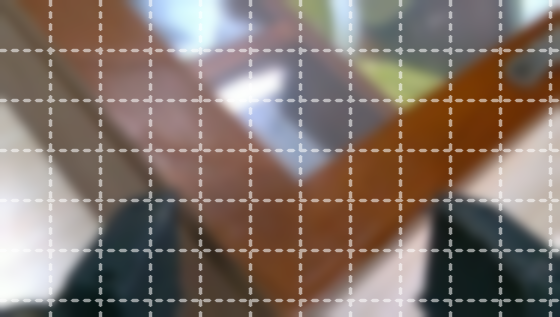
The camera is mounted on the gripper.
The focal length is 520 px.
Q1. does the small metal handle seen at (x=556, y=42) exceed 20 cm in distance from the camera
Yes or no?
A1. No.

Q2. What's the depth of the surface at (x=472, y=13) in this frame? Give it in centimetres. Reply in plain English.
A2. Depth: 18.8 cm.

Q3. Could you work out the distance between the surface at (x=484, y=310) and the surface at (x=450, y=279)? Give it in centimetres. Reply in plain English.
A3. About 1.0 cm, straight-line.

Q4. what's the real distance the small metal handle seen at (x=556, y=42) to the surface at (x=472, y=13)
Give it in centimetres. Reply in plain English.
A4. Looks like 3.8 cm.

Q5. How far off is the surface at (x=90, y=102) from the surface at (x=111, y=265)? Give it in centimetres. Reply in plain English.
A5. They're about 5.5 cm apart.

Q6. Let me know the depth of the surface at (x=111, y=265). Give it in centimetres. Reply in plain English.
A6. Close to 7.2 cm.

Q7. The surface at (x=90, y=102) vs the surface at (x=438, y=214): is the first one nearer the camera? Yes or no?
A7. No.

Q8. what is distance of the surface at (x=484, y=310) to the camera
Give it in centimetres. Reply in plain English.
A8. That's 8.0 cm.

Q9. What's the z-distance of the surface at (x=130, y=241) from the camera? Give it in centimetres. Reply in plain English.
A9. 7.8 cm.

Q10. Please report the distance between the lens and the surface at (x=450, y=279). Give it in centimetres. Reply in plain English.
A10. 8.9 cm from the camera.

